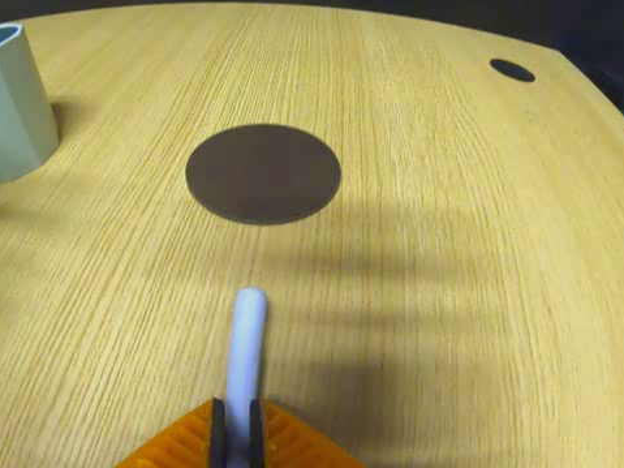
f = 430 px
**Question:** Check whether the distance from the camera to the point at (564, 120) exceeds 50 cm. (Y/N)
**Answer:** N

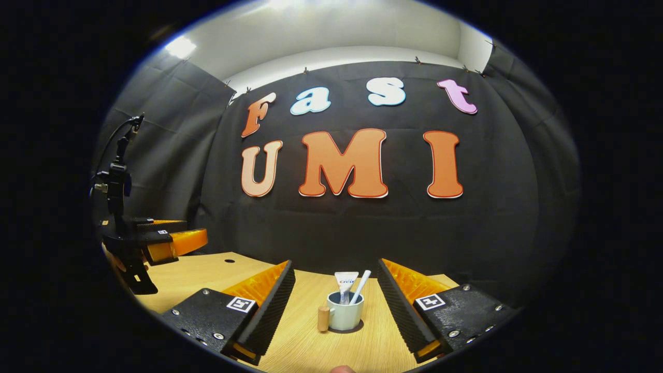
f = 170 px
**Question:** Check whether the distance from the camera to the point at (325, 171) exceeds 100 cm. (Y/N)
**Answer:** N

